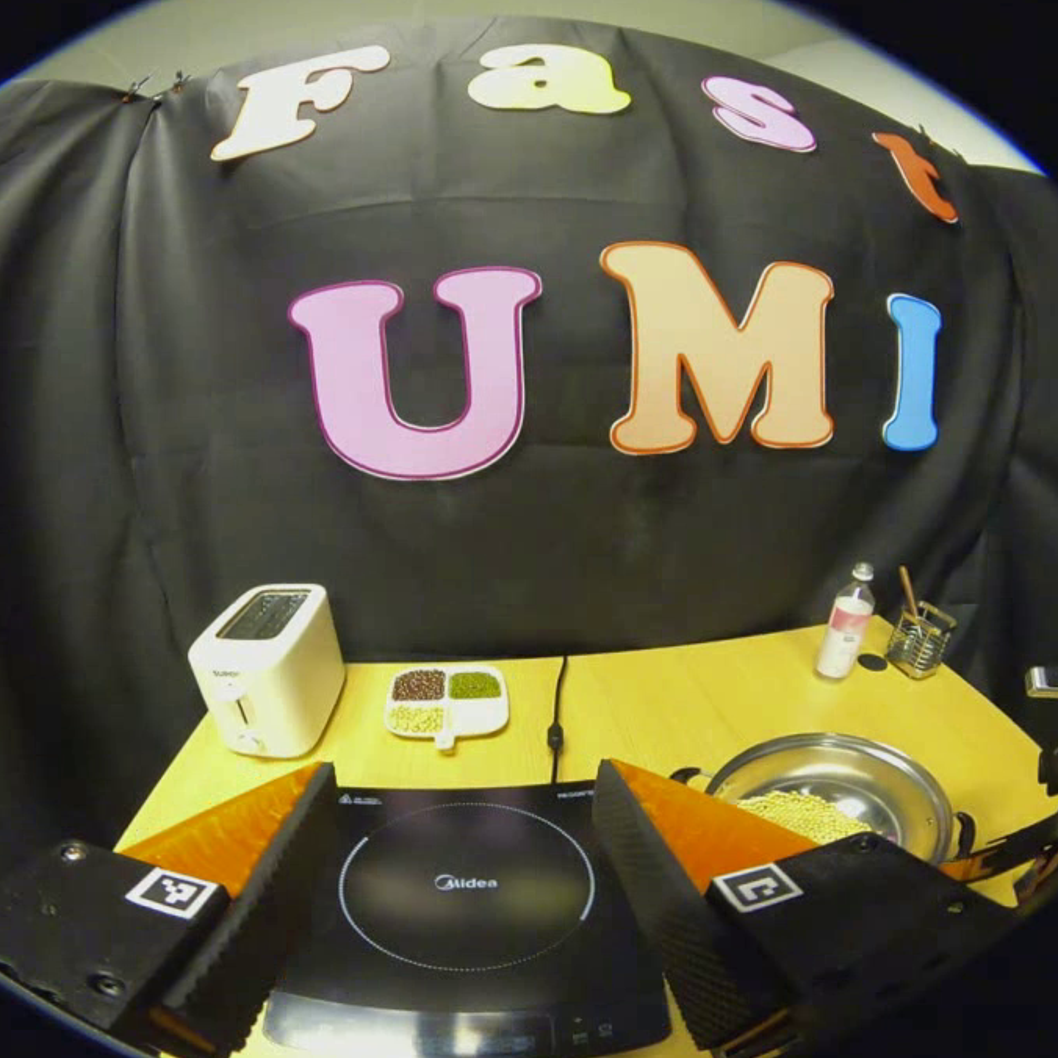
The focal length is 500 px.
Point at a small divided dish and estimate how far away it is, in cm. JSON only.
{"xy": [443, 700], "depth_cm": 61.5}
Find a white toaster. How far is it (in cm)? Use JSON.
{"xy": [263, 653], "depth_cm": 48.7}
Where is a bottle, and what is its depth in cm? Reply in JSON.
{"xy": [855, 601], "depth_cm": 50.6}
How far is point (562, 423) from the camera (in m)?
0.58
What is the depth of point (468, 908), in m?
0.28
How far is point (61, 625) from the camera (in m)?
0.53
